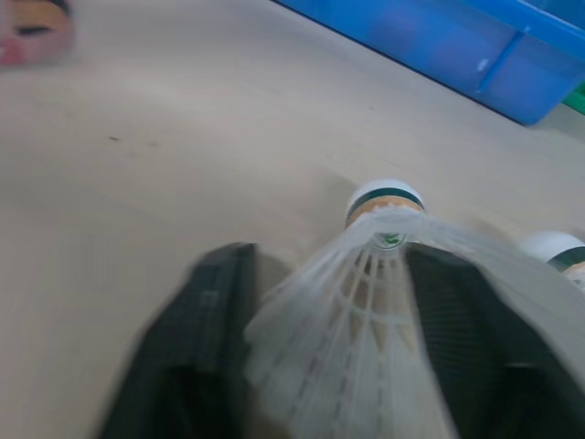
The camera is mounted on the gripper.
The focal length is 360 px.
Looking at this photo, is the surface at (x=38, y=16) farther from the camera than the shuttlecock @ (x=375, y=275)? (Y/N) Y
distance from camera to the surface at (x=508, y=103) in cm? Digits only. 25.5
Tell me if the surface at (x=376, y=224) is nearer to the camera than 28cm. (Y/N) Y
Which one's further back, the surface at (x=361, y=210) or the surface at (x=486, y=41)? surface at (x=486, y=41)
